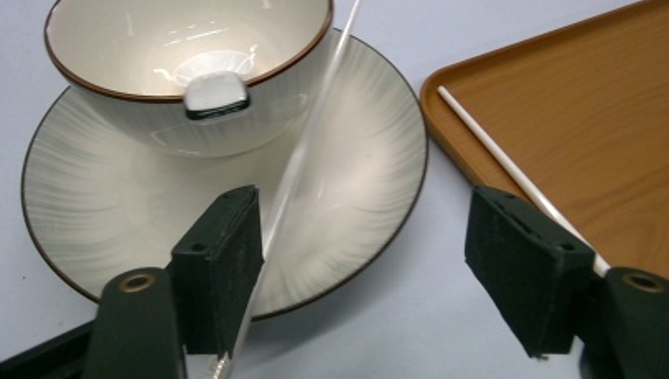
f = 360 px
does the camera sit more than 10 cm from point [501, 139]
Write 1 for yes and 0 for no. 1
Please compute the straight-line distance between the chopstick at [297, 165] and point [444, 193]. Answer in centimeters. 7.7 cm
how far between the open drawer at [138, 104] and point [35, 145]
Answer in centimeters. I'd need a view that shows the open drawer, and this one doesn't.
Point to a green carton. I don't see a green carton.
Locate the plate with one point. [102, 215]
Which is the more faraway one, point [572, 193] or point [239, 310]? point [572, 193]
